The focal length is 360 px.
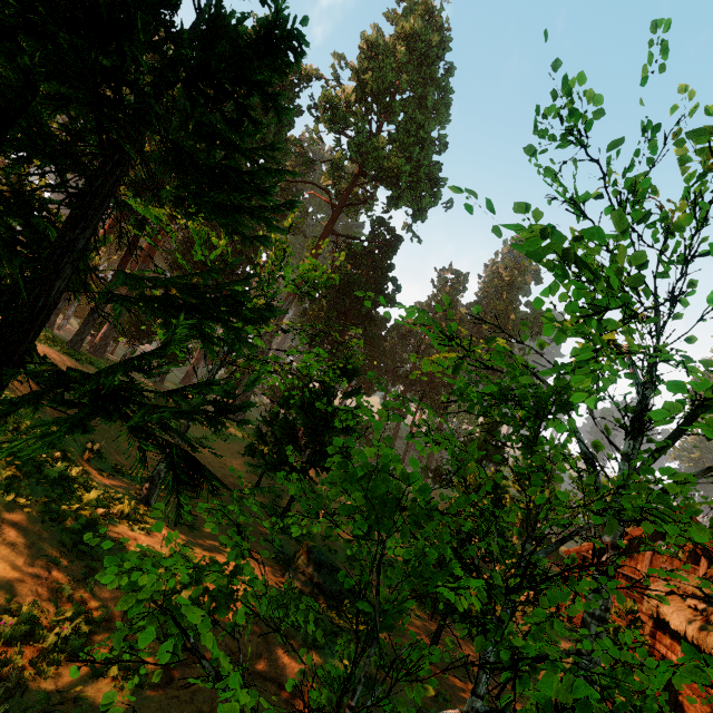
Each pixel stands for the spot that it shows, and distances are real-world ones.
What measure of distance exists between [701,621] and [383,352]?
44.5 metres

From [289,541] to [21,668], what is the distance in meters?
10.9

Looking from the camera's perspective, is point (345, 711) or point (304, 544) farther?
point (304, 544)

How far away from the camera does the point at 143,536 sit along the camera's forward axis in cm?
1029

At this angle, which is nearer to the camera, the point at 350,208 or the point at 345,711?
the point at 345,711

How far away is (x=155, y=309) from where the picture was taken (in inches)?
254

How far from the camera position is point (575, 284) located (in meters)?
5.29

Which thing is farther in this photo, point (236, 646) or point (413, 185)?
point (413, 185)

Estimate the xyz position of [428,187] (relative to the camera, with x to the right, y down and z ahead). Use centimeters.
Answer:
(759, -1783, 3766)

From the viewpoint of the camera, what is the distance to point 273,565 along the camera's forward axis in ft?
42.6

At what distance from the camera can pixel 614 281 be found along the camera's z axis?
4.48m

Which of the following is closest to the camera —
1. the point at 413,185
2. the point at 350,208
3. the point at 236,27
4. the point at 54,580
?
the point at 236,27

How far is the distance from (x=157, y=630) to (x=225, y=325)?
21.3 ft

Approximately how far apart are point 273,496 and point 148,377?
1897cm

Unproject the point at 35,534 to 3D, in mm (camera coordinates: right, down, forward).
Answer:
(-7396, 4089, 8203)

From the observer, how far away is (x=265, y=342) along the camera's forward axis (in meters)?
35.8

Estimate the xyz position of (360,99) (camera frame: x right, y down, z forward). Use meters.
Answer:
(0.43, -28.20, 39.16)

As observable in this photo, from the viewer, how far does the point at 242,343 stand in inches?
281

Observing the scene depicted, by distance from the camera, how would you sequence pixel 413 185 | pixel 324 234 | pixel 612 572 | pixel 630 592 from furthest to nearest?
1. pixel 324 234
2. pixel 413 185
3. pixel 630 592
4. pixel 612 572

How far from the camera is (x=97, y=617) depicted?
23.1 feet

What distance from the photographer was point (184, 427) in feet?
45.4

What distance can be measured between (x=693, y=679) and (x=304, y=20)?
369 inches

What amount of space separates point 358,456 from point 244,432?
3000 centimetres
